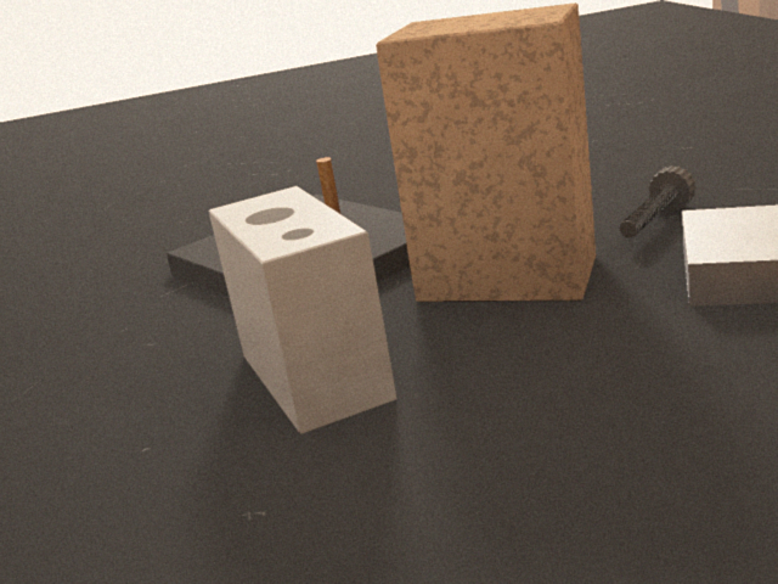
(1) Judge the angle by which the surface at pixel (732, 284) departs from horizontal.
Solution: 90°
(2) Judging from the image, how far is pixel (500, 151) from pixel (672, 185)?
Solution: 117 mm
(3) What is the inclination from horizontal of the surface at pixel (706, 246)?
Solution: 0°
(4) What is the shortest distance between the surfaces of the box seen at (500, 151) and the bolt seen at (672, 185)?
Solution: 11 mm
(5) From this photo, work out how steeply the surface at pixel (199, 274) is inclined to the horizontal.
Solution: 90°
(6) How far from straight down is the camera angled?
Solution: 67°
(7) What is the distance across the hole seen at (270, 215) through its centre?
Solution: 17 mm
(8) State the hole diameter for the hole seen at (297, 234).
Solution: 10 mm
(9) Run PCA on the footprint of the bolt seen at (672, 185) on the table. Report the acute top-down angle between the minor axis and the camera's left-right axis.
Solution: 39°
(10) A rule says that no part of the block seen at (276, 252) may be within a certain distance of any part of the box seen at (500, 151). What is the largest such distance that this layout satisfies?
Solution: 38 mm
